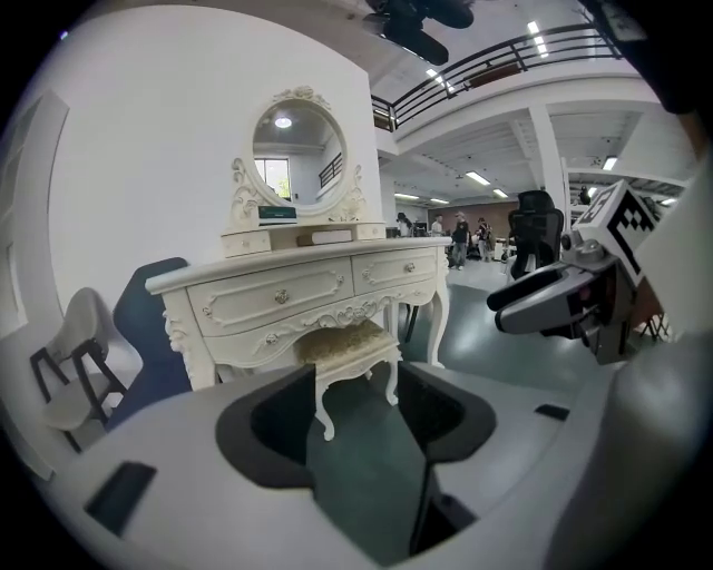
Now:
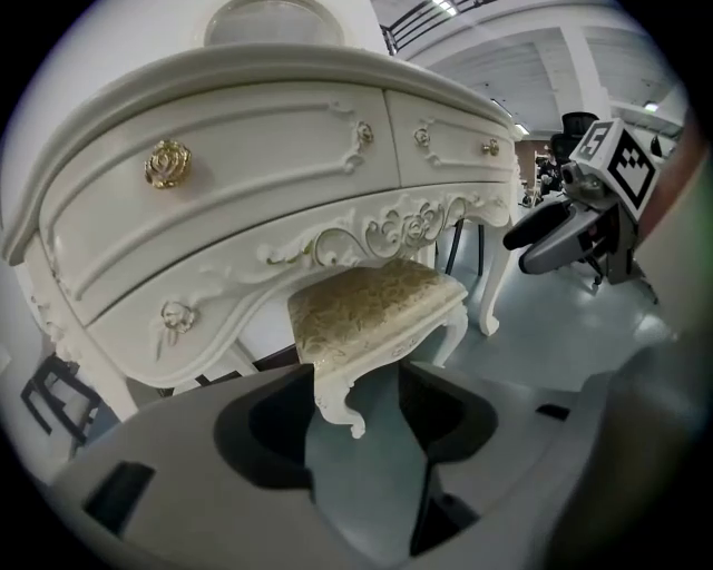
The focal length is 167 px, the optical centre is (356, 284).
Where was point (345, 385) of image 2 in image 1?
[323, 387]
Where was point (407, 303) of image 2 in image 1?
[360, 345]
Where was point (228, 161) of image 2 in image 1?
[296, 293]
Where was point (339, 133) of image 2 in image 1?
[331, 281]
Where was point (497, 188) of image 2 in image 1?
[416, 286]
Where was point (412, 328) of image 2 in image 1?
[361, 358]
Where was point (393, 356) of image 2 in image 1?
[351, 374]
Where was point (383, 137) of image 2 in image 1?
[348, 278]
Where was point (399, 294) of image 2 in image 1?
[357, 340]
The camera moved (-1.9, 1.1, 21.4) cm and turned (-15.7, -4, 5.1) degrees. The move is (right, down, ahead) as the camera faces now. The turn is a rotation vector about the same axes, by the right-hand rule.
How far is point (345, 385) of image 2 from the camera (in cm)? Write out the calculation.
In image 1: (323, 387)
Lens distortion: too large to triangulate
Estimated depth ≈ 18.0 cm
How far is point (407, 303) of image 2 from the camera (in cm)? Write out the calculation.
In image 1: (360, 345)
Lens distortion: small
With the camera's turn undone = (360, 345) rotated by (15.7, 4, -5.1) degrees = (374, 296)
Shift in x = 374 − 407 = -33 px
Pixels from centre = 374 − 356 = 18 px
Depth = (focal length × move right − pixels from centre × move ahead) / shift = (167 × (-1.9) − 18 × 21.4) / (-33) = (-317.3 − 385.2) / (-33) = -702.5 / (-33) = 21.3 cm
